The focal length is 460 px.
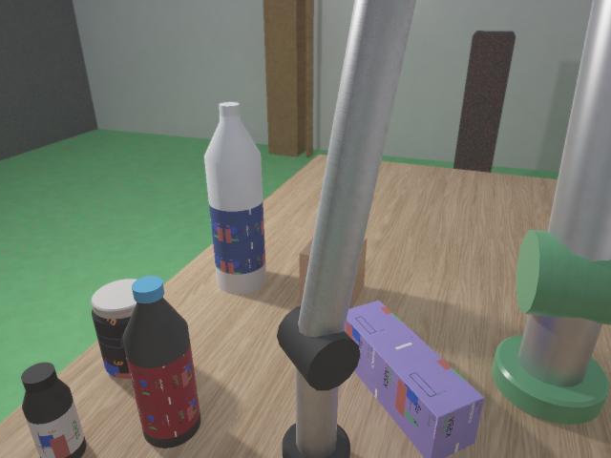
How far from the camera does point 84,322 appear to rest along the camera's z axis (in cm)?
182.7

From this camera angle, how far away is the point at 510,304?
0.76 m

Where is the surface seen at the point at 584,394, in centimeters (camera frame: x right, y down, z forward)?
(32.4, 19.2, 54.1)

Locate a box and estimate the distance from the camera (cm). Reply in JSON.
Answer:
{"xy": [413, 383], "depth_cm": 50.8}

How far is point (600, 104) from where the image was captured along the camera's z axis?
45.2 centimetres

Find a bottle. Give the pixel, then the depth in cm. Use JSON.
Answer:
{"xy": [52, 413], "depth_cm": 45.9}

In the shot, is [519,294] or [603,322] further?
[519,294]

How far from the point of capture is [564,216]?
19.46 inches

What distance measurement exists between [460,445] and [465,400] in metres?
0.06

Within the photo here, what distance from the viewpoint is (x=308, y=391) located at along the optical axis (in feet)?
1.39

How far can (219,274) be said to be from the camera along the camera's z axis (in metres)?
0.79

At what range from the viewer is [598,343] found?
2.210 feet

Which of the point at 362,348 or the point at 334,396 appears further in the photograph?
the point at 362,348

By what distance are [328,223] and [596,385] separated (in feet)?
1.39

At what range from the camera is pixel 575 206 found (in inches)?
19.06

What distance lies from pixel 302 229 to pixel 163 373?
58.0cm

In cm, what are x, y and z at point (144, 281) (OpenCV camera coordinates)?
(-16.2, 5.3, 46.1)

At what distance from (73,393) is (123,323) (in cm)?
12.0

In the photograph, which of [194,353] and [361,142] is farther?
[194,353]
